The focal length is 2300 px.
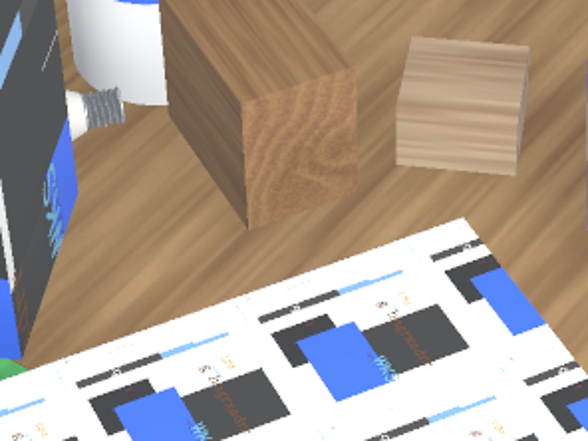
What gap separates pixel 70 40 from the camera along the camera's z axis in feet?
2.46

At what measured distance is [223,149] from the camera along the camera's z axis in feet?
2.22

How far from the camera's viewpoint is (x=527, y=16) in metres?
0.75

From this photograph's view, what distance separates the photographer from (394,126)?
71.3 cm
